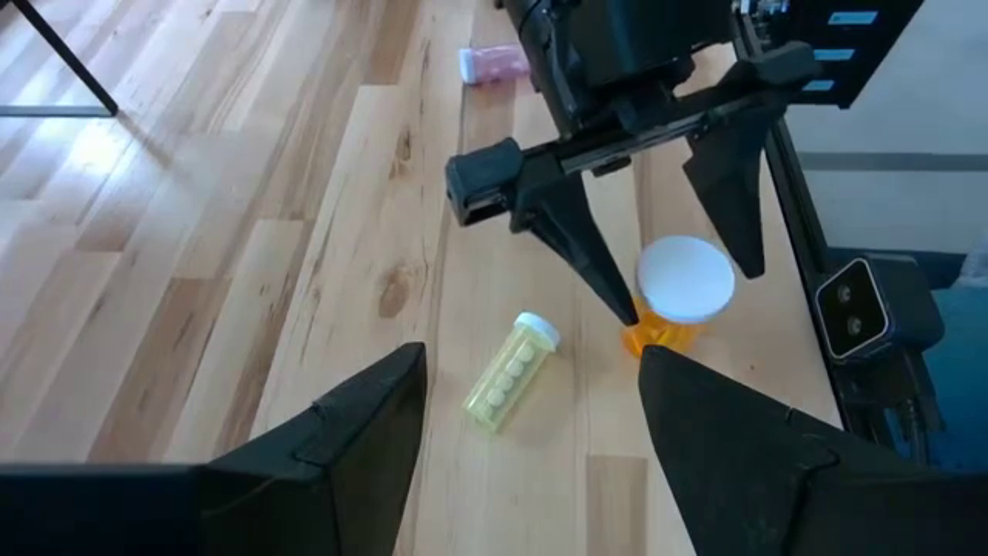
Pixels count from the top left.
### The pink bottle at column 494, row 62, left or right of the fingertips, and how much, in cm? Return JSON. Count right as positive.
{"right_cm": -1.3}

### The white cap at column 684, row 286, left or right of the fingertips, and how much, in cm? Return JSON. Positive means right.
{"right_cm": 7.6}

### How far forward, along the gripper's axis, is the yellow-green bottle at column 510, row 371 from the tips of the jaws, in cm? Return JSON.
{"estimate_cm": 15.2}

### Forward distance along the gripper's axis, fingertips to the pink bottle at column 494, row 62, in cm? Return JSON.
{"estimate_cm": 34.2}

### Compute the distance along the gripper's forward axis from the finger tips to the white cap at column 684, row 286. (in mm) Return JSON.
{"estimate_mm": 120}

